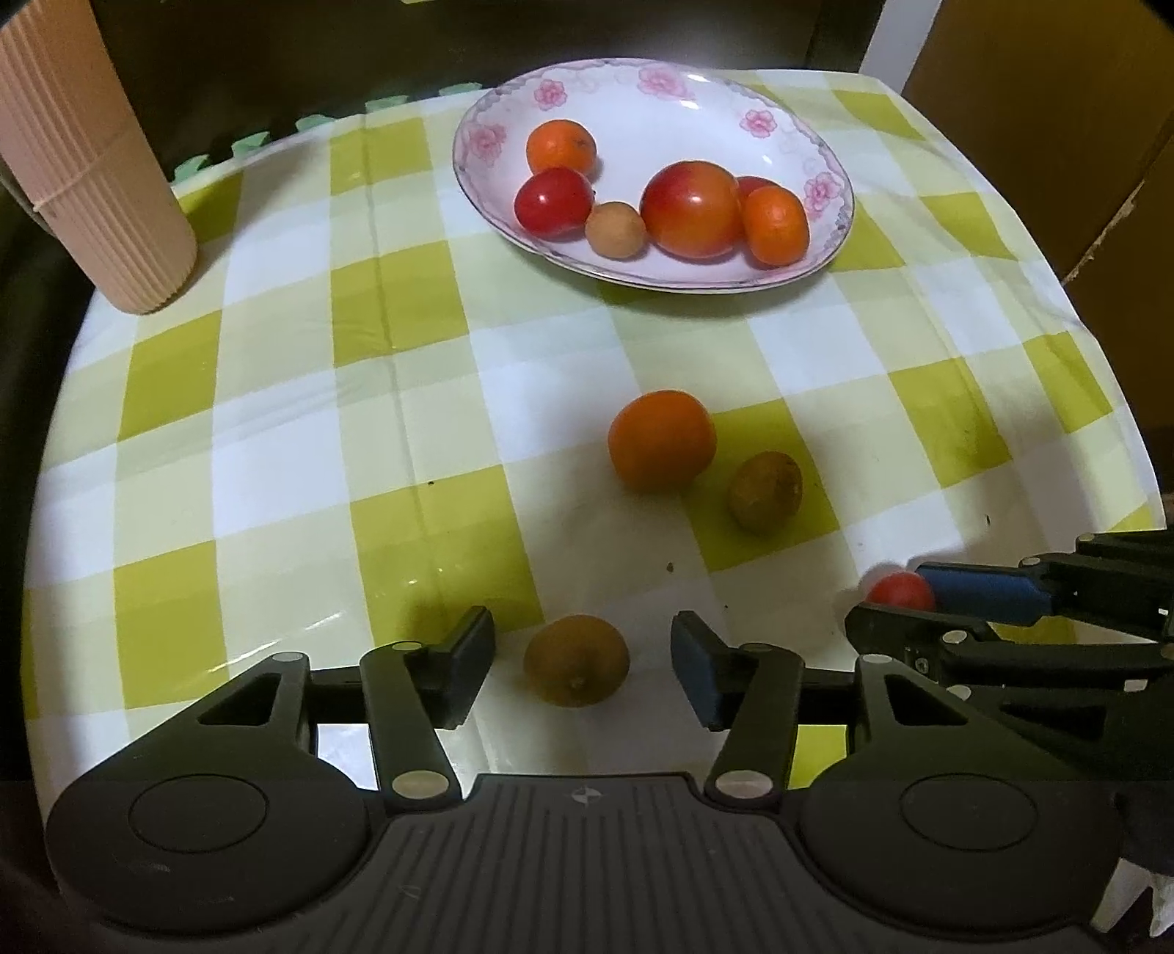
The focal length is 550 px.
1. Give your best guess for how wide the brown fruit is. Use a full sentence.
A grasp on the brown fruit requires a jaw opening of about 32 mm.
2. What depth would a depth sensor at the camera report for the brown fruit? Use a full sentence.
The image puts the brown fruit at a depth of 152 mm.
